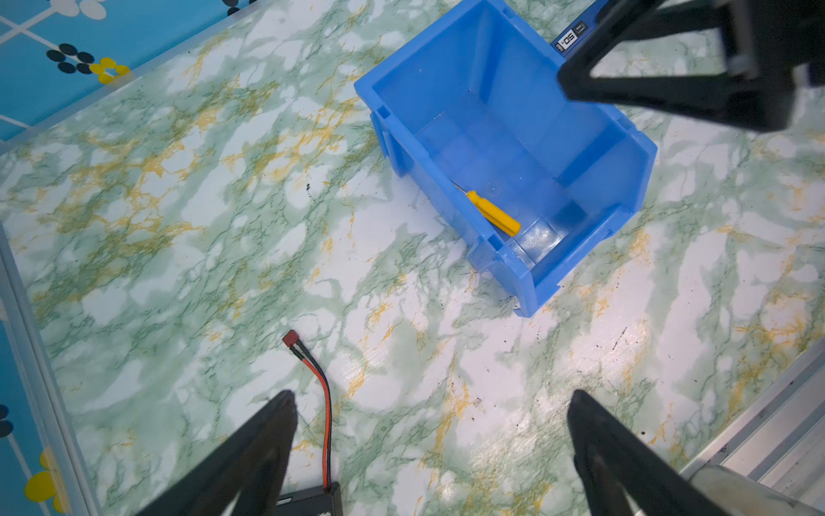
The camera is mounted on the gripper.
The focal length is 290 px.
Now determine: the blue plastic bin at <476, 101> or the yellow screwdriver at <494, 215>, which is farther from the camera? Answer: the blue plastic bin
